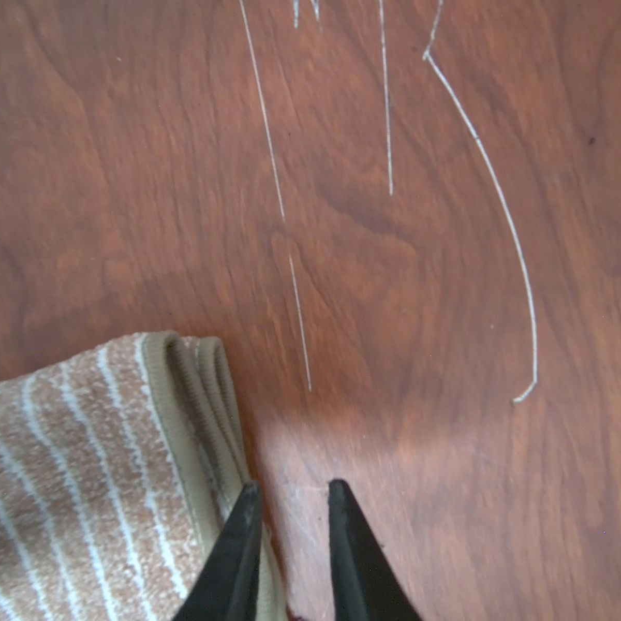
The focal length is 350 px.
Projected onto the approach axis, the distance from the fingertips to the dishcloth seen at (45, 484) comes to 21 mm.
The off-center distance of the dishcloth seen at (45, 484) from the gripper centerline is 92 mm left.
